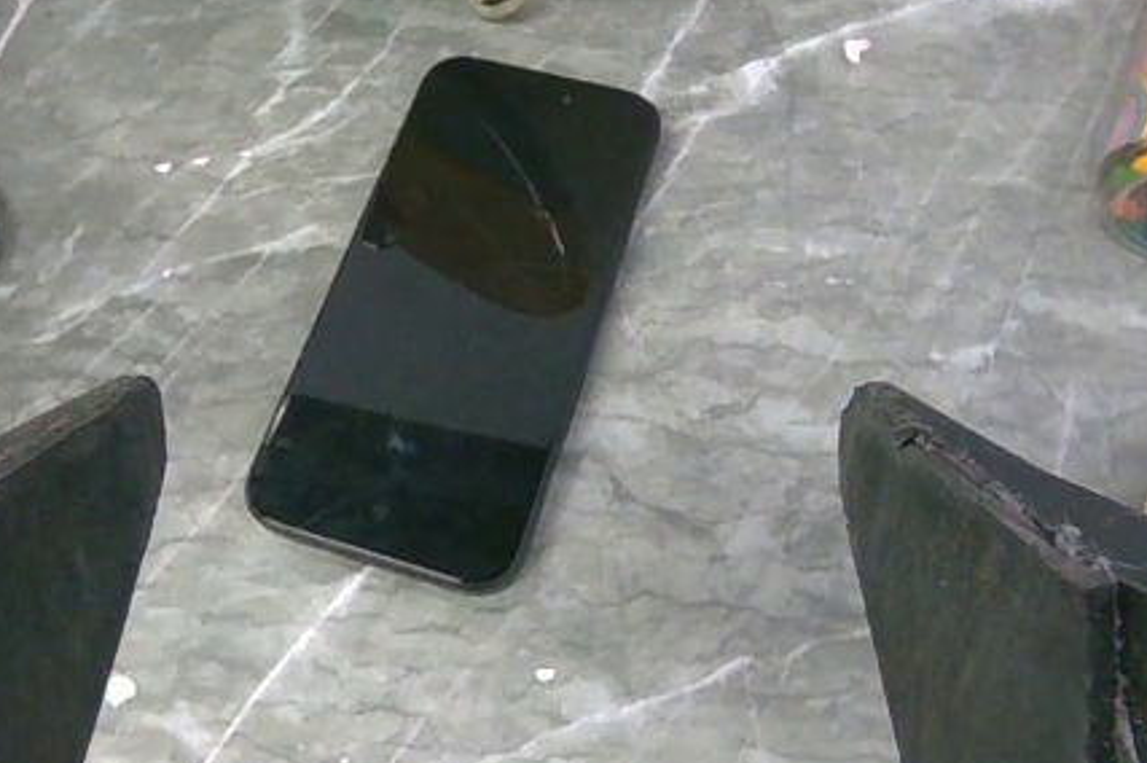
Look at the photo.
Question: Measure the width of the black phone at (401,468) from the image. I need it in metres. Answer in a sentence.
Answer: A gripper closing on the black phone at (401,468) needs an opening of about 0.072 metres.

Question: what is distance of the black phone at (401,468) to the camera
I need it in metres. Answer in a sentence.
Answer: From the lens, the black phone at (401,468) is about 0.285 metres away.

